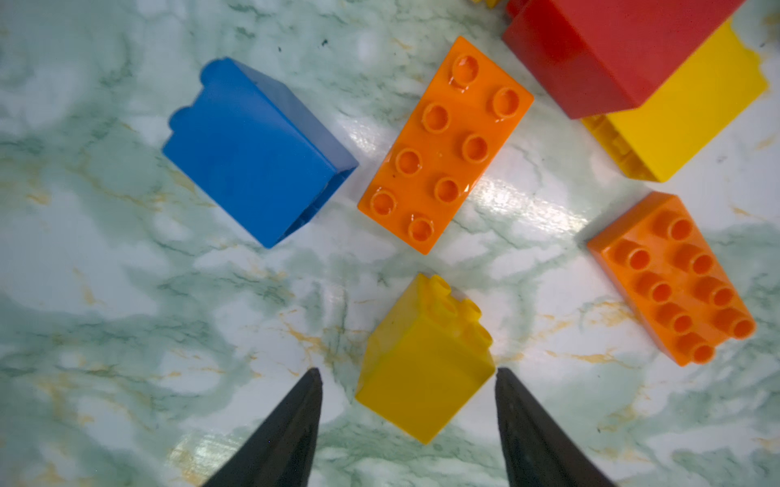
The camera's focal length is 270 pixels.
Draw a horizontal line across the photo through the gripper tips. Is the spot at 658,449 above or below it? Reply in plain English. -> The spot at 658,449 appears below the gripper tips in the photo.
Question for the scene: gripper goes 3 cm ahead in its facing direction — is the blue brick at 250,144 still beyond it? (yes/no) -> no
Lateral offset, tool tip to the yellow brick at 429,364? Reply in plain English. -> The horizontal offset in the image from the tool tip to the yellow brick at 429,364 is 0.9 cm right.
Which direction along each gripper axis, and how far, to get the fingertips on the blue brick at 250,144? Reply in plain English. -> Using the gripper's own axes, the move from the fingertips to the blue brick at 250,144 is 4.2 cm left, 7.4 cm up and 1.5 cm forward.
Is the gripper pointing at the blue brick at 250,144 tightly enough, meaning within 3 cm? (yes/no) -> no
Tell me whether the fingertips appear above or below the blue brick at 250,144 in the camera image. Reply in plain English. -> The fingertips appear below the blue brick at 250,144 in the camera image.
